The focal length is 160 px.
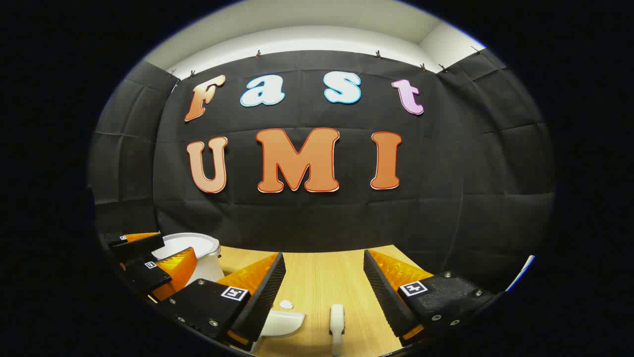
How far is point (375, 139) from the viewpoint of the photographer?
64.5cm

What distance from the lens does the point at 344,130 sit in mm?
622

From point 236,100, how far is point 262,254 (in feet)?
2.661

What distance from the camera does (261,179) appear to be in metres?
0.608

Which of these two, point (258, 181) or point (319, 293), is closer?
point (319, 293)

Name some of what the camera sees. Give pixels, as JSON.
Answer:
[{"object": "small white broom", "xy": [337, 320]}, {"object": "dustpan", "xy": [285, 323]}]

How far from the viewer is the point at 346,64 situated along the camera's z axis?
584 millimetres

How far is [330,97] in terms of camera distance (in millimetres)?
596

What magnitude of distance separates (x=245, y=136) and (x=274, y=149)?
0.477ft

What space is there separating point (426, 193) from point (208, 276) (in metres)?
0.997

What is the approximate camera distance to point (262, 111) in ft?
1.869

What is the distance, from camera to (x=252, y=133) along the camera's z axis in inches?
22.62

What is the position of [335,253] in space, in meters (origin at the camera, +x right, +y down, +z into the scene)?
(0.084, 0.388, 0.690)

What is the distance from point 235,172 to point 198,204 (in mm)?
278

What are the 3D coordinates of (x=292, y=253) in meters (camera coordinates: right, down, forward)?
(-0.120, 0.382, 0.681)

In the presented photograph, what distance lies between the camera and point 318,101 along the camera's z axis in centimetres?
59.2
